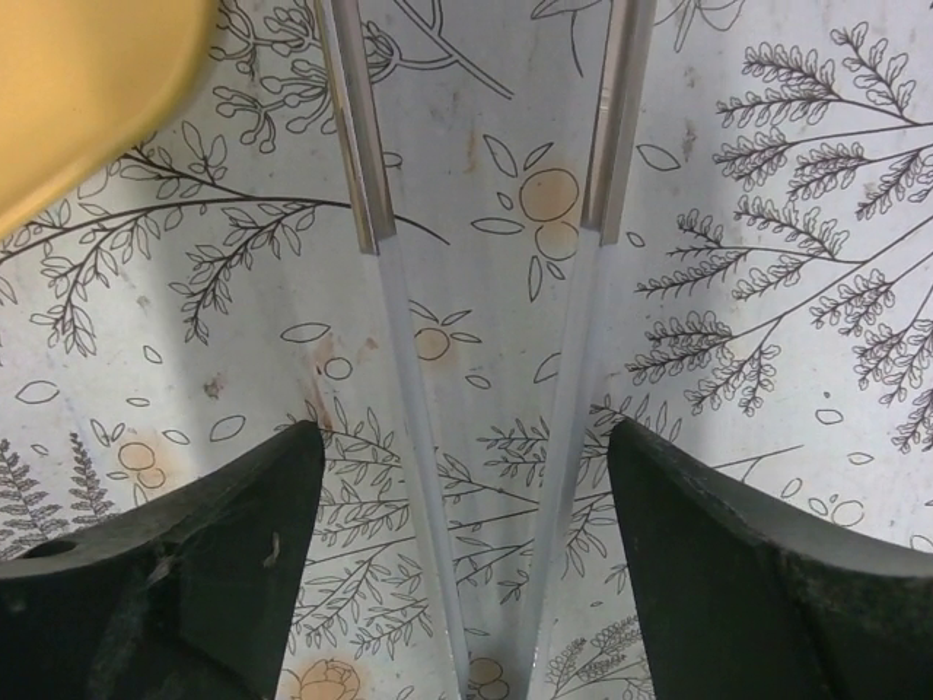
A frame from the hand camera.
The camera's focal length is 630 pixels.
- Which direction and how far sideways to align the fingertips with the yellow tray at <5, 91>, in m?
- Should be 0.092 metres left.
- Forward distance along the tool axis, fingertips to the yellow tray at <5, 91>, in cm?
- About 4.0 centimetres.
